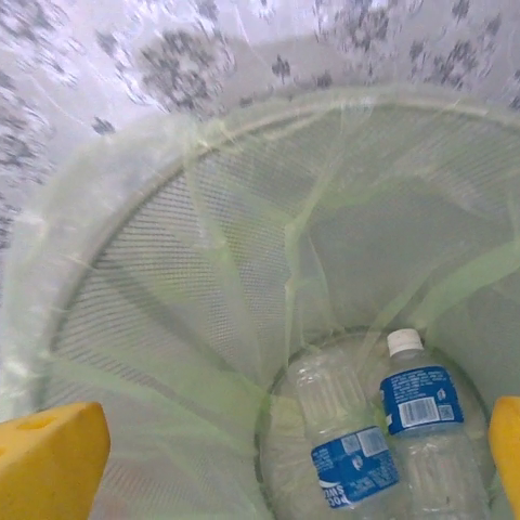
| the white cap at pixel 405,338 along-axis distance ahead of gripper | 25.7 centimetres |
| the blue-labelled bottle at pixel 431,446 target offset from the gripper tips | Right: 11.1 centimetres, down: 21.1 centimetres and forward: 17.5 centimetres |
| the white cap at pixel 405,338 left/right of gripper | Right |
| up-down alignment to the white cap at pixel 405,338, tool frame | Down: 16.3 centimetres |
